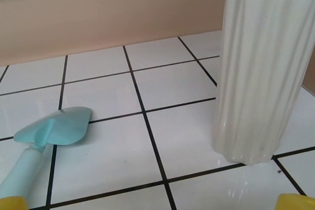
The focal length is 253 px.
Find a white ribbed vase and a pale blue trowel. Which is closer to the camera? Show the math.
White ribbed vase: at (270, 56), depth ≈ 15.7 cm
Pale blue trowel: at (47, 136), depth ≈ 23.6 cm
Depths: 15.7 < 23.6
Closer: white ribbed vase
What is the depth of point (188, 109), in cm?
28.9
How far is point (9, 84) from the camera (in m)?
0.37
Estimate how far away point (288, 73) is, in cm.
16.5
